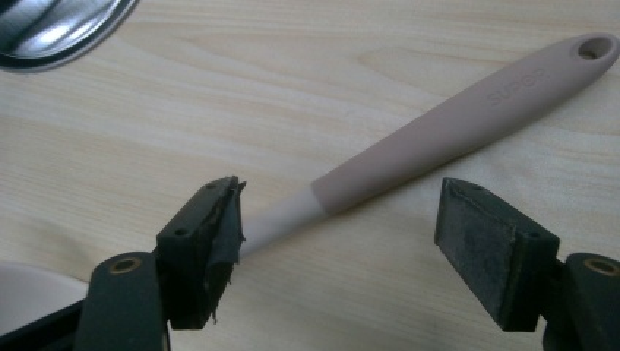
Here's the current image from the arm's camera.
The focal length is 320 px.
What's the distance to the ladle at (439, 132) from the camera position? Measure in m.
~0.125 m
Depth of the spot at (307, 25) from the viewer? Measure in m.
~0.160 m
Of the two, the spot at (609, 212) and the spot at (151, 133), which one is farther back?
the spot at (151, 133)
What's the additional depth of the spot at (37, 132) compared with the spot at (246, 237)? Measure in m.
~0.044 m
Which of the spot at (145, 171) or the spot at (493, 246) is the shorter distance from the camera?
the spot at (493, 246)
